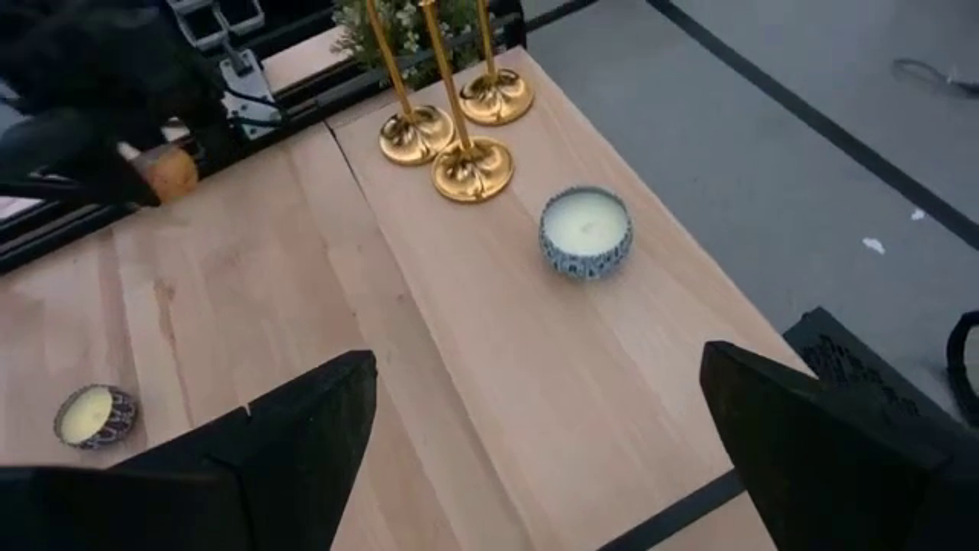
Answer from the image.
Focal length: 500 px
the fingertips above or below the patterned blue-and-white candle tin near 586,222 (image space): below
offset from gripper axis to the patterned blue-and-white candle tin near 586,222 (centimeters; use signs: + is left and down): [-5.2, 2.5]
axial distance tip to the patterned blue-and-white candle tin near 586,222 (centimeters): 22.7
